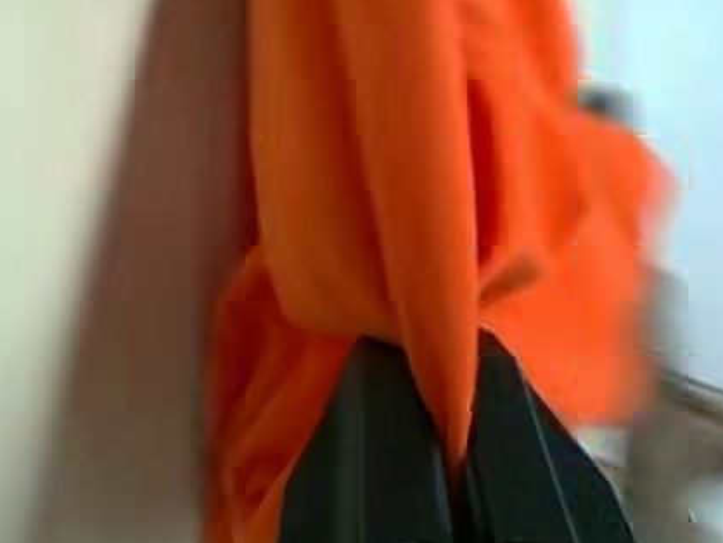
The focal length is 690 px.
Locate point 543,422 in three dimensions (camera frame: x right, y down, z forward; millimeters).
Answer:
(18, 15, 69)

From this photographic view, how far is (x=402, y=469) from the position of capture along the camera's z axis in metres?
0.064

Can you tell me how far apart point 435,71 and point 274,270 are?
0.128ft

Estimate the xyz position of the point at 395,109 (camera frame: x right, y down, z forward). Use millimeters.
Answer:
(4, -18, 77)

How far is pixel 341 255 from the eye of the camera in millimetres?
87

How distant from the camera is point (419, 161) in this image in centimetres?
7.4

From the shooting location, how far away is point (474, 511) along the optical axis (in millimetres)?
64

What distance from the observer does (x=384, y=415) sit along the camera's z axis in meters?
0.068

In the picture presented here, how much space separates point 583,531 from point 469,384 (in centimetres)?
1.8

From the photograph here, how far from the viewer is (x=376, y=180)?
3.10 inches

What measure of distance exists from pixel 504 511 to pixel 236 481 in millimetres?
54

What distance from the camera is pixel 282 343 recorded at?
0.341ft

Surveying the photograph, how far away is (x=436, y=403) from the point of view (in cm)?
7.1

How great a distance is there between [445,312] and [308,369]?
29 mm

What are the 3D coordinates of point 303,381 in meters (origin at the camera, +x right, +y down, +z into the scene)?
(-0.008, 0.016, 0.096)

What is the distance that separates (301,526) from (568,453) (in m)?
0.027

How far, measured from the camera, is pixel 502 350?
7.5cm
